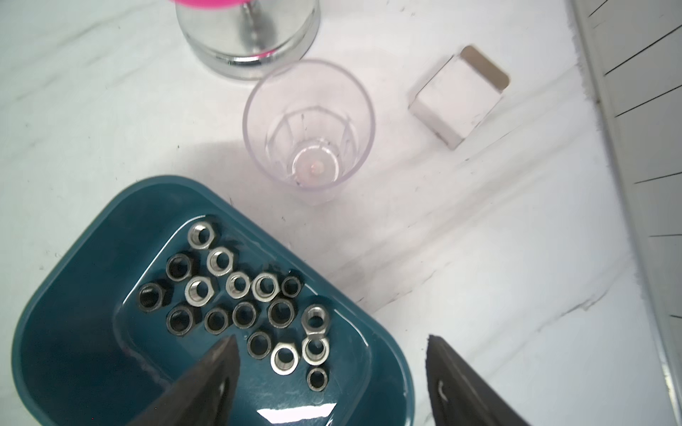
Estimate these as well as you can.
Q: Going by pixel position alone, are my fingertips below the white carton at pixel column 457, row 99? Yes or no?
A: Yes.
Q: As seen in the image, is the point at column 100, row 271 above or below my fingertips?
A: Above.
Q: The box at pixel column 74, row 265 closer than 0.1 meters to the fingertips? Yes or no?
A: No.
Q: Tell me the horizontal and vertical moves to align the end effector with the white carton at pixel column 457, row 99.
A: 0.114 meters right; 0.076 meters up.
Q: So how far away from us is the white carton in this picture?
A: 0.226 meters.
